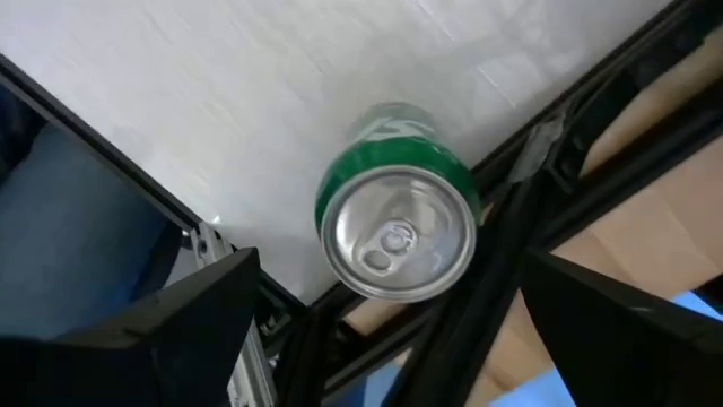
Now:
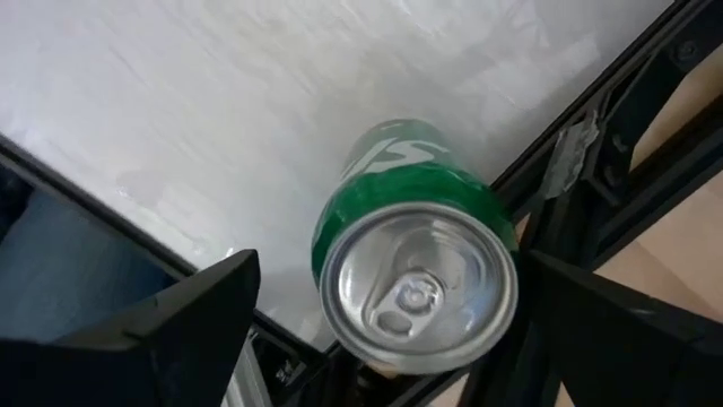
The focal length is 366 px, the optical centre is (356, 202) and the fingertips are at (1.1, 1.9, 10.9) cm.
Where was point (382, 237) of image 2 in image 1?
[372, 192]
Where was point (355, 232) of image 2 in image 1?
[352, 186]
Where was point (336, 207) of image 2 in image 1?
[338, 166]
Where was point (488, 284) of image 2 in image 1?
[453, 236]
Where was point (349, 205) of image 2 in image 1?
[349, 164]
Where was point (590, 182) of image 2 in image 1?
[550, 171]
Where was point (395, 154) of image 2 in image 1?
[392, 128]
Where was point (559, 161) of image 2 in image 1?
[528, 152]
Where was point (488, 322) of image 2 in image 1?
[449, 268]
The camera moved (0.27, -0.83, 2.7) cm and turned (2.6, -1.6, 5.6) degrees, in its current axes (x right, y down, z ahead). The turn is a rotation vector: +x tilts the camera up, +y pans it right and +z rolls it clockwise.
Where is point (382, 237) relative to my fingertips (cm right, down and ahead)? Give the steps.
In image 1: (372, 192)
Lens distortion: small
Without the rotation = (372, 192) rotated by (-2.6, 1.6, -5.6) degrees = (382, 207)
Disparity in y = 207 − 237 = -30 px
Pixels from centre = 207 − 202 = 5 px
Depth = (focal length × move down − pixels from centre × move ahead) ÷ disparity = (366 × (-0.83) − 5 × 2.7) ÷ (-30) = (-303.78 − 13.5) ÷ (-30) = -317.28 ÷ (-30) = 10.6 cm
Right of the camera = (x − centre x) × depth ÷ focal length = (382 − 356) × 10.6 ÷ 366 = 0.8 cm
Down from the camera = (y − centre y) × depth ÷ focal length = (237 − 202) × 10.6 ÷ 366 = 1.0 cm
From the fingertips = (right, down, depth) − fingertips = (0.8, 1.0, 10.6) − (1.1, 1.9, 10.9) = (-0.3, -0.9, -0.3) cm
Between the fingers? yes
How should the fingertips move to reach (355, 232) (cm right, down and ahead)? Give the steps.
In image 1: (352, 186)
Lens distortion: small
Without the rotation = (352, 186) rotated by (-2.6, 1.6, -5.6) degrees = (361, 203)
Disparity in y = 203 − 232 = -29 px
Pixels from centre = 203 − 202 = 1 px
Depth = (focal length × move down − pixels from centre × move ahead) ÷ disparity = (366 × (-0.83) − 1 × 2.7) ÷ (-29) = (-303.78 − 2.7) ÷ (-29) = -306.48 ÷ (-29) = 10.6 cm
Right of the camera = (x − centre x) × depth ÷ focal length = (355 − 356) × 10.6 ÷ 366 = 0.0 cm
Down from the camera = (y − centre y) × depth ÷ focal length = (232 − 202) × 10.6 ÷ 366 = 0.9 cm
From the fingertips = (right, down, depth) − fingertips = (0.0, 0.9, 10.6) − (1.1, 1.9, 10.9) = (-1.1, -1.0, -0.3) cm
Between the fingers? maybe
